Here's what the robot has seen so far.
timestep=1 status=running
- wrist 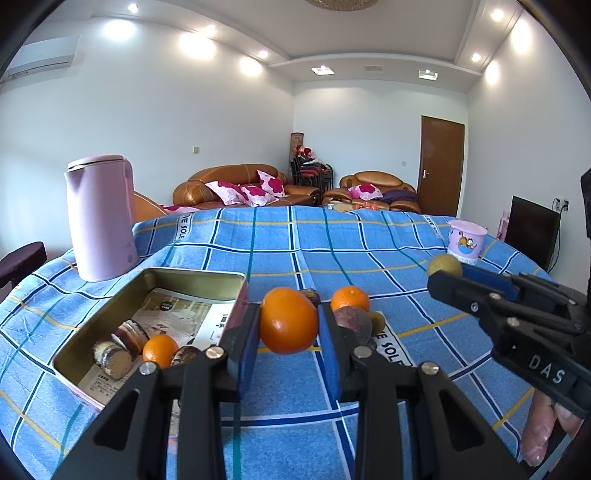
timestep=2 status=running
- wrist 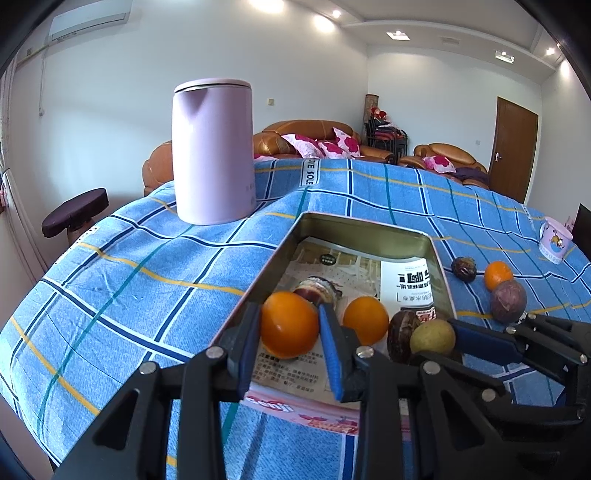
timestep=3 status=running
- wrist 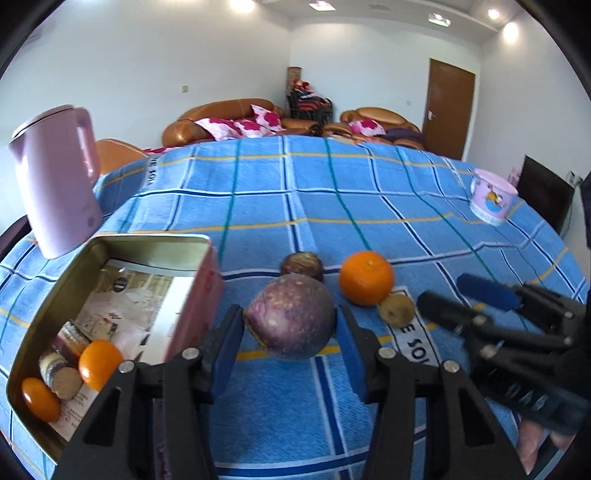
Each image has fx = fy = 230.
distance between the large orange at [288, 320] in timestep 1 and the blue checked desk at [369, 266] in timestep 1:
0.32 meters.
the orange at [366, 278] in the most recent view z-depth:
0.16 meters.
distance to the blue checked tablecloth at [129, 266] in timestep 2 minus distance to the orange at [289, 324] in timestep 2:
0.11 meters.
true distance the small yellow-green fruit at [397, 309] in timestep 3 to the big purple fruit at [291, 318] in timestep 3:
0.09 meters.
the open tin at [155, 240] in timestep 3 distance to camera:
0.17 meters.
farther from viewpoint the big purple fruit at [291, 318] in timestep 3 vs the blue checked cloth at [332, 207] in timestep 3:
The blue checked cloth.
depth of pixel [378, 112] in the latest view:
2.97 meters.
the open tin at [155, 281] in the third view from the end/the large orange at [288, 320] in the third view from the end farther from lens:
The open tin.
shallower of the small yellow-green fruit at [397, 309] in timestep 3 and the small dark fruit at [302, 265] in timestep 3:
The small yellow-green fruit.
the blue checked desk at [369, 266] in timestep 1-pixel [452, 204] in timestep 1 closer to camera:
The blue checked desk at [369, 266] in timestep 1.
